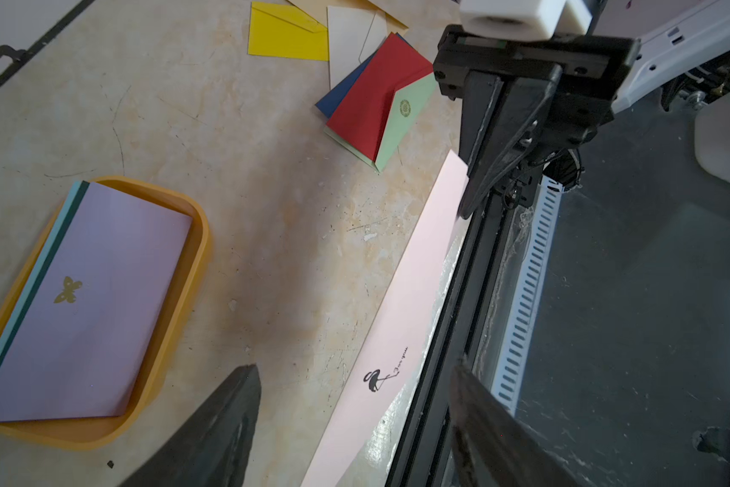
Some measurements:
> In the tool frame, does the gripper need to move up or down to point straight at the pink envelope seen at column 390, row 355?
Down
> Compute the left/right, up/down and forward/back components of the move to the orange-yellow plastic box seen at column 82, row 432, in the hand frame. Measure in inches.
10 inches to the left, 8 inches down, 4 inches forward
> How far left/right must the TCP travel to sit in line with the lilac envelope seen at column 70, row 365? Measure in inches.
11 inches to the left
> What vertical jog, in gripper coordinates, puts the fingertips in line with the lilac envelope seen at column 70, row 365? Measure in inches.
6 inches down
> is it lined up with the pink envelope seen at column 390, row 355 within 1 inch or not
No
